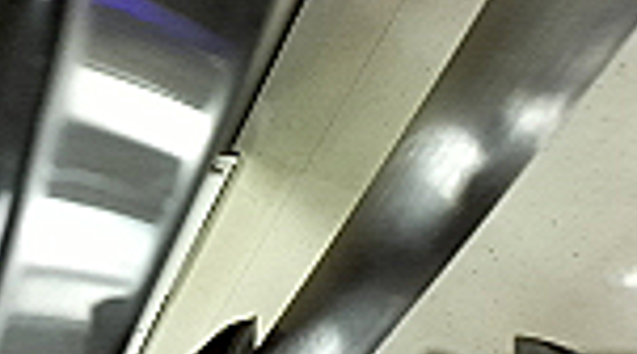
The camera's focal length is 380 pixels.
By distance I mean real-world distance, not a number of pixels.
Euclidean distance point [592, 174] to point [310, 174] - 57.0 centimetres.
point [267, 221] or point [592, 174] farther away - Point [267, 221].
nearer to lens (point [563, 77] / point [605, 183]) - Point [563, 77].
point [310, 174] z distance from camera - 93.2 centimetres.
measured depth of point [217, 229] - 107.3 centimetres.
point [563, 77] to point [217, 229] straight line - 98.3 centimetres.
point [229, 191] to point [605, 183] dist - 83.4 centimetres.
